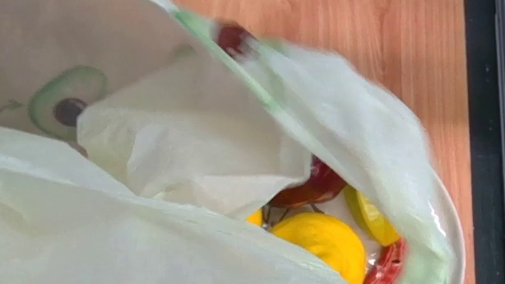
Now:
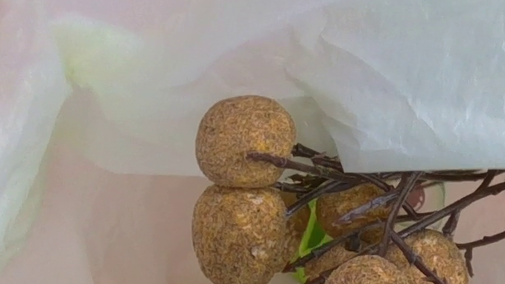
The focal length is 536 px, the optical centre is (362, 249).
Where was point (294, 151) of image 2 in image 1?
out of view
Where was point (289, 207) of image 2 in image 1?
out of view
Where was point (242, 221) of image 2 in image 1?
out of view
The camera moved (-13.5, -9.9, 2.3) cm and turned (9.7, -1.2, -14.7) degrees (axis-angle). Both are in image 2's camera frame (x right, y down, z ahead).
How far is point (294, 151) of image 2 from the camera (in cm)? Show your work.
Same point in image 1: out of view, so can't triangulate
Depth: about 12.1 cm
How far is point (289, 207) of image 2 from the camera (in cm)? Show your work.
Same point in image 1: out of view, so can't triangulate
Depth: about 12.8 cm
